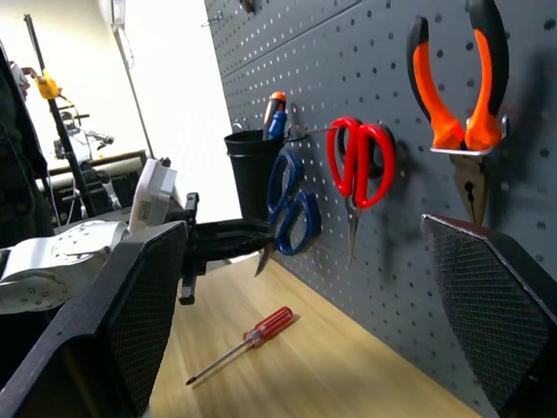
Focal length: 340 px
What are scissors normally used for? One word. Cutting
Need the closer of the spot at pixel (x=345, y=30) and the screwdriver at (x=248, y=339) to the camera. the spot at pixel (x=345, y=30)
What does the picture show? It shows a robot gripper's view of a workbench with hand tools hanging on a grey pegboard.
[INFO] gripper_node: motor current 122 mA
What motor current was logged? The logged motor current was 122 mA.
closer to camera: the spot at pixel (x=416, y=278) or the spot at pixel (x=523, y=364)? The spot at pixel (x=523, y=364) is closest.
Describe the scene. A grey pegboard holds hand tools, including pliers with orange and black handles, scissors and a black cup, above a light wooden surface. A screwdriver with a red handle lies on the wood, and dark gripper fingers frame the view. On the left is a white and black robot arm, with more equipment in the background.
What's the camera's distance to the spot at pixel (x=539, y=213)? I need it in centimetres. 21.9 centimetres from the camera.
